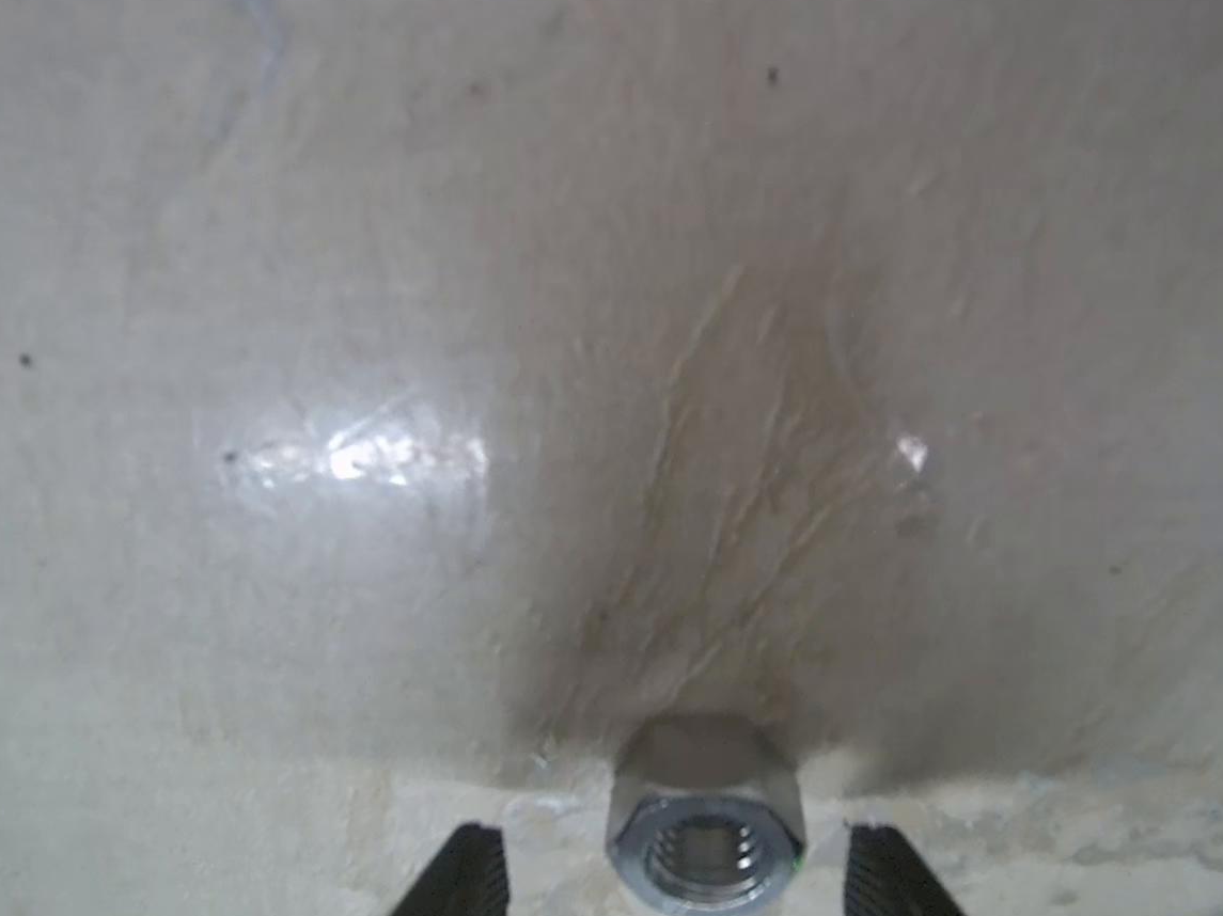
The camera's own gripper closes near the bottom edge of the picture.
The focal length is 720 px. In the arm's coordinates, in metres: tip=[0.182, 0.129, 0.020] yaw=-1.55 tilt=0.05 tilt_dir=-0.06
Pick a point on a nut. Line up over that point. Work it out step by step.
Nut: at (705, 802)
Spot straight below the gripper: (681, 861)
Gap right in the image ≈ 0.002 m
Gap up in the image ≈ 0.011 m
Image right, in the arm's axes = (cos(yaw), sin(yaw)) = (cos(-1.55), sin(-1.55)) = (0.021, -1.000)
Image up, in the arm's axes = (-sin(yaw), cos(yaw)) = (1.000, 0.021)
Move = gap right × image right + gap up × image up = 0.002 × (0.021, -1.000) + 0.011 × (1.000, 0.021) = (0.011, -0.002) m
Goal = tip + move = (0.182, 0.129) + (0.011, -0.002) = (0.193, 0.127) m
Length of the move = √(0.011² + (-0.002)²) = 0.011 m
Lined up already (within 0.02 m)? 0.011 < 0.02, so yes
